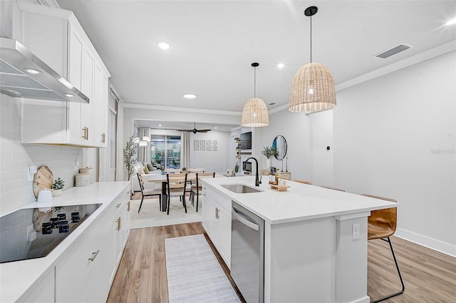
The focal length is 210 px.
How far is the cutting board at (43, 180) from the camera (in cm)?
187.4
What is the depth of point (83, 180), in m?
2.60
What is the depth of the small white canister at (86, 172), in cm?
270.3
